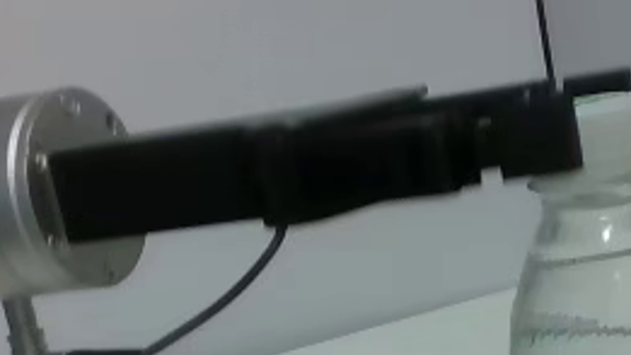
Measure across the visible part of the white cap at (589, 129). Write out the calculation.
Actual size ~ 2.0 cm
Edges: (585, 96), (596, 180)
Apparent size = sqrt((596 - 585)**2 + (180 - 96)**2) = 85 px
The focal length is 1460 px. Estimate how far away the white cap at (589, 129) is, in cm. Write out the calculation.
Depth = focal length * actual size / apparent size = 1460 * 2.0 / 85 = 34.4 cm
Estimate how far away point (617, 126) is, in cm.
34.8
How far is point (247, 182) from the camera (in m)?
0.350
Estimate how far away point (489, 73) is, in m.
0.885
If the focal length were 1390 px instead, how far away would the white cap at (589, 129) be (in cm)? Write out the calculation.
Depth = focal length * actual size / apparent size = 1390 * 2.0 / 85 = 32.7 cm
